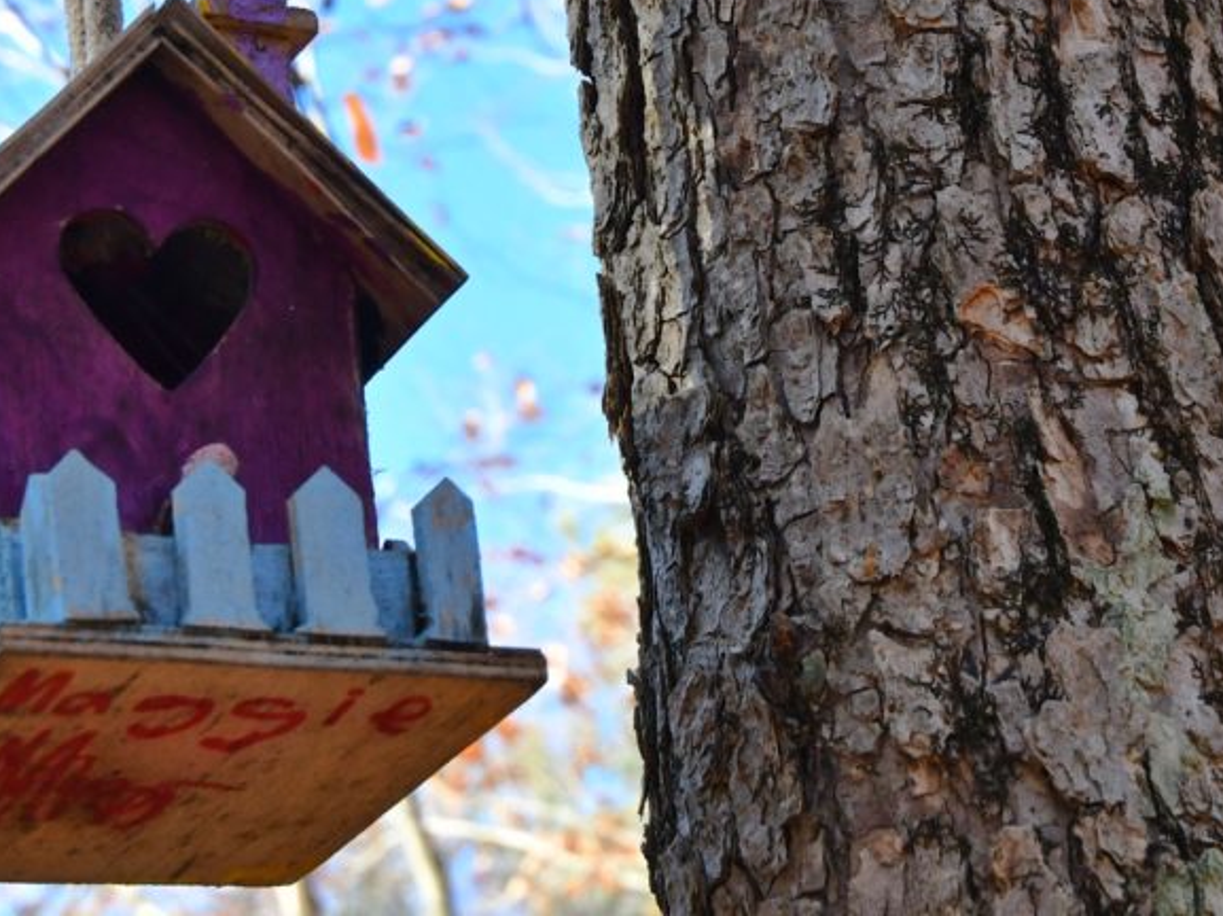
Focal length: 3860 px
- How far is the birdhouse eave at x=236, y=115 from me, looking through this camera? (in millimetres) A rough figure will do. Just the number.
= 876
